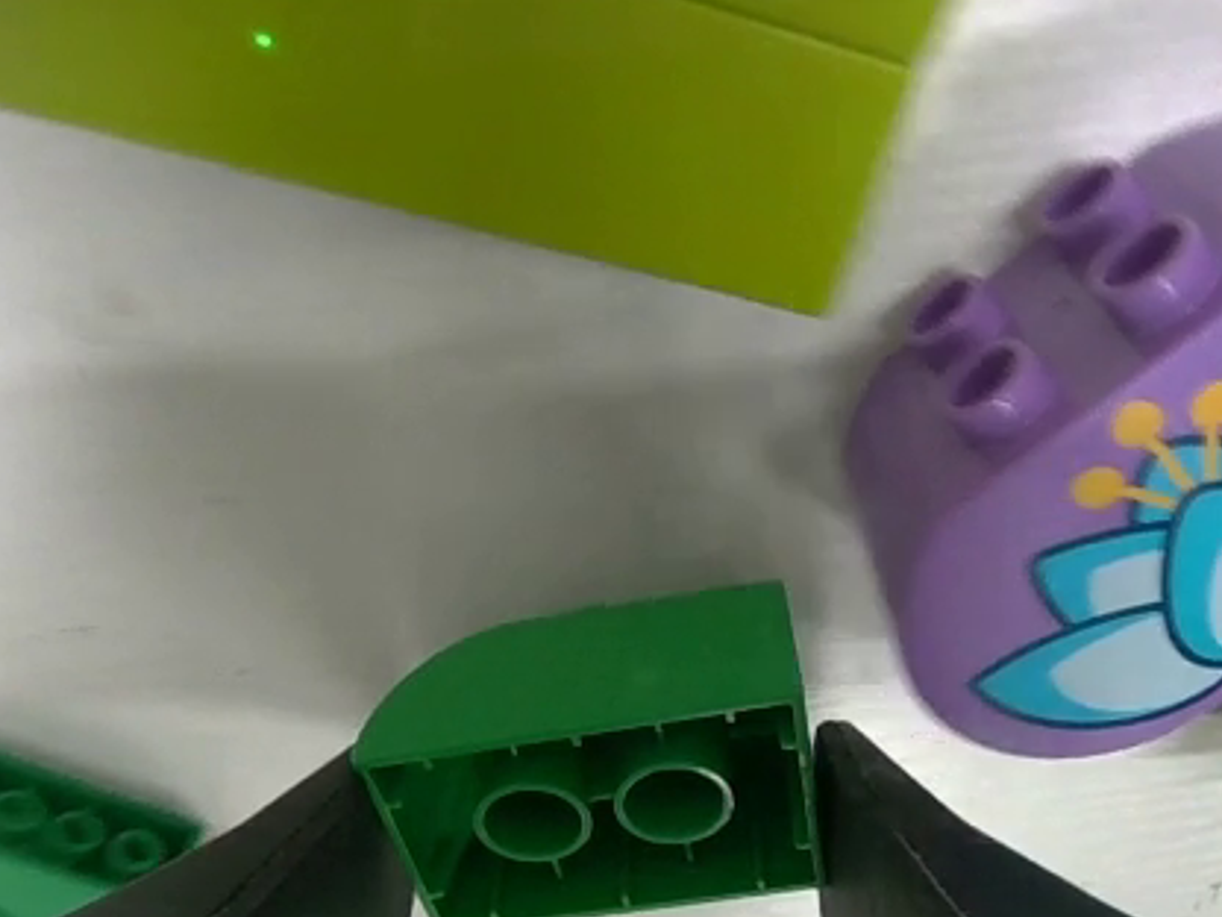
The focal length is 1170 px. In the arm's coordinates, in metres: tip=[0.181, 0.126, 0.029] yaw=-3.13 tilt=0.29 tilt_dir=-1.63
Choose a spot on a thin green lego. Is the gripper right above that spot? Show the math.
Thin green lego: at (603, 759)
Where the gripper would land: (617, 749)
Offset right in the picture: about -0.001 m
Offset up in the picture: about 0.010 m
Picture right, in the arm's axes = (cos(yaw), sin(yaw)) = (cos(-3.13), sin(-3.13)) = (-1.000, -0.012)
Picture up, in the arm's axes = (-sin(yaw), cos(yaw)) = (0.012, -1.000)
Move = offset right * picture right + offset up * picture up = -0.001 * (-1.000, -0.012) + 0.010 * (0.012, -1.000) = (0.001, -0.010) m
Goal = tip + move = (0.181, 0.126) + (0.001, -0.010) = (0.182, 0.116) m
Length of the move = sqrt(0.001^2 + (-0.010)^2) = 0.010 m
Lined up (within 0.02 m)? 0.010 < 0.02, so yes
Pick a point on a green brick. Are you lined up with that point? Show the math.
Green brick: at (36, 842)
Where the gripper would land: (617, 749)
Offset right in the picture: about -0.077 m
Offset up in the picture: about -0.011 m
Picture right, in the arm's axes = (cos(yaw), sin(yaw)) = (cos(-3.13), sin(-3.13)) = (-1.000, -0.012)
Picture up, in the arm's axes = (-sin(yaw), cos(yaw)) = (0.012, -1.000)
Move = offset right * picture right + offset up * picture up = -0.077 * (-1.000, -0.012) + (-0.011) * (0.012, -1.000) = (0.077, 0.012) m
Goal = tip + move = (0.181, 0.126) + (0.077, 0.012) = (0.258, 0.138) m
Length of the move = sqrt(0.077^2 + 0.012^2) = 0.078 m
Lined up (within 0.02 m)? 0.078 >= 0.02, so no
